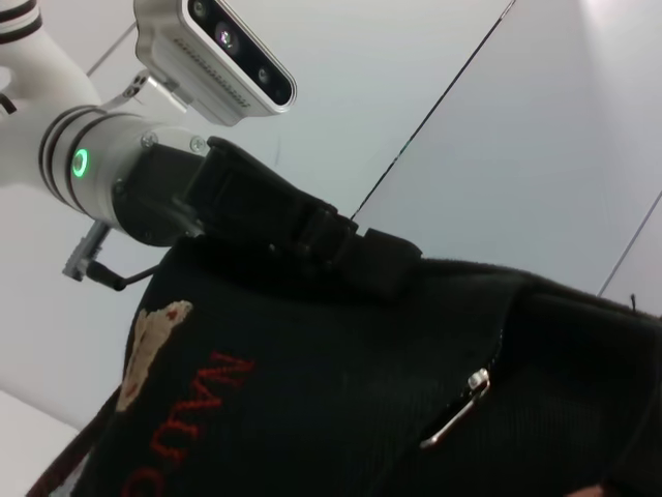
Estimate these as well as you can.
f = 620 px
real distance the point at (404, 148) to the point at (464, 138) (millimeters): 90
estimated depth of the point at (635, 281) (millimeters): 658
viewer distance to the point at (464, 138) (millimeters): 853
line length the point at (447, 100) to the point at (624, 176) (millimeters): 280
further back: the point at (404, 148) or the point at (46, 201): point at (404, 148)
